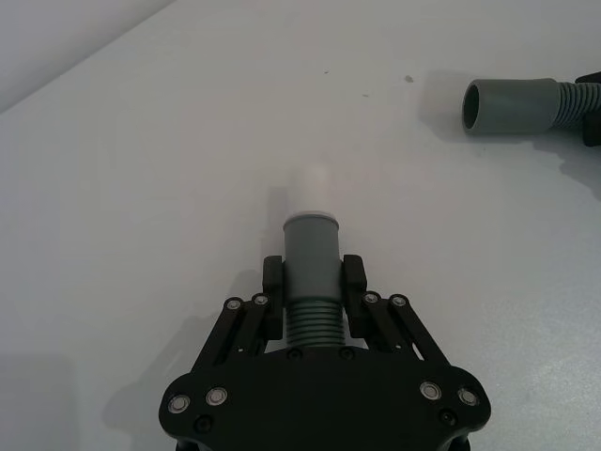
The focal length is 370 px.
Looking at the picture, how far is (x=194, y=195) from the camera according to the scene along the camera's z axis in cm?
19.5

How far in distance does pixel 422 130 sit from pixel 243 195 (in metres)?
0.108

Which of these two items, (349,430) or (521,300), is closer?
(349,430)

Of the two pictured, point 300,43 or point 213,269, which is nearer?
point 213,269

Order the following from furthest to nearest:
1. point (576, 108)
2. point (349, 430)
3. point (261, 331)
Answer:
point (576, 108) → point (261, 331) → point (349, 430)

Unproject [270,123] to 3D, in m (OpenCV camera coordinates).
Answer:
(-0.017, -0.060, 0.215)

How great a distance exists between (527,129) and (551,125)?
13 millimetres

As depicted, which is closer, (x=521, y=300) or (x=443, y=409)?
(x=443, y=409)

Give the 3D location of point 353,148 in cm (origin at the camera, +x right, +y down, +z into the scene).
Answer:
(3.0, -4.3, 20.5)

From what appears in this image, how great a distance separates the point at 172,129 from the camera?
221 mm

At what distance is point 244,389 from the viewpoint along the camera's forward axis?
9.4 cm

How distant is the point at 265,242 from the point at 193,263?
3.5cm

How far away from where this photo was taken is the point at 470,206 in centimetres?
18.7

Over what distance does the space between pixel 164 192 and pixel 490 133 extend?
18.1 centimetres

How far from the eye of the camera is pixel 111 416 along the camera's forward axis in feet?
0.484

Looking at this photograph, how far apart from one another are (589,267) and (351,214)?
0.373 ft

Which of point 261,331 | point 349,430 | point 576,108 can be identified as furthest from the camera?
point 576,108

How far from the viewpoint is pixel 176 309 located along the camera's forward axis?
0.548ft

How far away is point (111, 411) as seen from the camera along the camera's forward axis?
14.9cm

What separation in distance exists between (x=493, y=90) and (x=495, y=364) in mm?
134

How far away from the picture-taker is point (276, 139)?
210 millimetres

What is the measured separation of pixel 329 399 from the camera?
3.54 inches

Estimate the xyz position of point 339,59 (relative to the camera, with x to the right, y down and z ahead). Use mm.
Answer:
(26, -108, 237)
